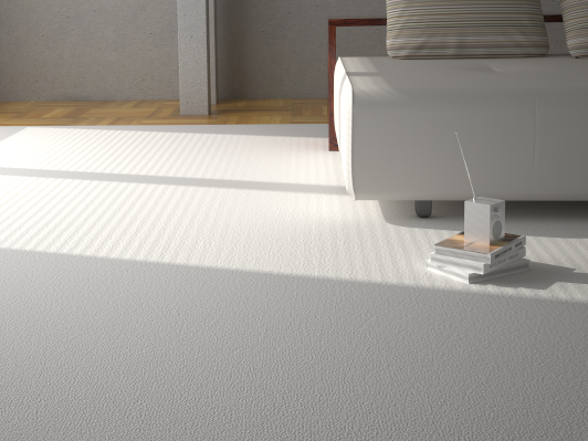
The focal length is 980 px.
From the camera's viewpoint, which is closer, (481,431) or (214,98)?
(481,431)

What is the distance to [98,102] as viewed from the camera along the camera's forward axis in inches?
299

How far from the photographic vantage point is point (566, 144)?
373 cm

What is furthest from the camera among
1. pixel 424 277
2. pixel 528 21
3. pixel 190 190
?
pixel 528 21

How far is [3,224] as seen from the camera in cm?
379

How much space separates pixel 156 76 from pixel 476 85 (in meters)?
4.33

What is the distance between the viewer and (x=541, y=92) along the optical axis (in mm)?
3715

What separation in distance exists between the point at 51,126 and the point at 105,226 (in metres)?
2.79

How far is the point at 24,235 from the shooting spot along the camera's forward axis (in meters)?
3.63

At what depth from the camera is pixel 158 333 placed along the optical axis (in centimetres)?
265

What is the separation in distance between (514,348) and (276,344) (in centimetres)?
60

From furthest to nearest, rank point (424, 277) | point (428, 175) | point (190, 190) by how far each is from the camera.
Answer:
point (190, 190), point (428, 175), point (424, 277)

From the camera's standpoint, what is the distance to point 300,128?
616cm

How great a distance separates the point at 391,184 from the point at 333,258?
1.80 ft

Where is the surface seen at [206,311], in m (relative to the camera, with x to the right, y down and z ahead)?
(-0.25, 0.26, 2.83)

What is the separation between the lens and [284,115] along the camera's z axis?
22.1 feet

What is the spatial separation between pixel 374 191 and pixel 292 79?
13.1ft

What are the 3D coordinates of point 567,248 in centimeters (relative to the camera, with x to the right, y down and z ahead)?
(93, 9, 349)

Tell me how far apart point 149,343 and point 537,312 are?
109 centimetres

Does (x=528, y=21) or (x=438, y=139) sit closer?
(x=438, y=139)

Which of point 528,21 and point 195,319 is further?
point 528,21

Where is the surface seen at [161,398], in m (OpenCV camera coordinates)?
(-0.30, 0.40, 2.26)

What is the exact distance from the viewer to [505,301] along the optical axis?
116 inches
